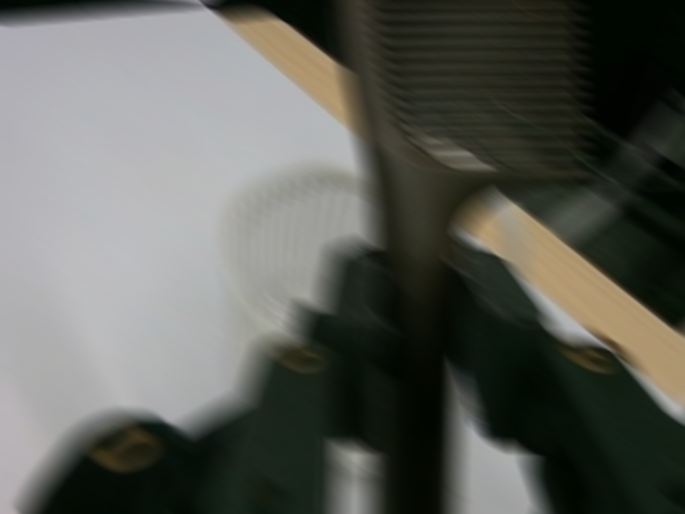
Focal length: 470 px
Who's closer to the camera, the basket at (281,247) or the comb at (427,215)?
Looks like the comb.

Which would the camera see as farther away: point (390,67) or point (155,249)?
It would be point (155,249).

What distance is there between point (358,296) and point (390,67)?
About 4.8 centimeters apart.

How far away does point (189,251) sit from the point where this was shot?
Approximately 30.8 centimeters.

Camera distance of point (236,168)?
Estimated at 36.8 centimeters.

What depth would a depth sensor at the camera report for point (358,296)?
Point (358,296) sits about 8.1 centimeters away.

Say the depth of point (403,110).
That's 9.6 centimeters.

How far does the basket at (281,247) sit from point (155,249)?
About 9.7 centimeters.

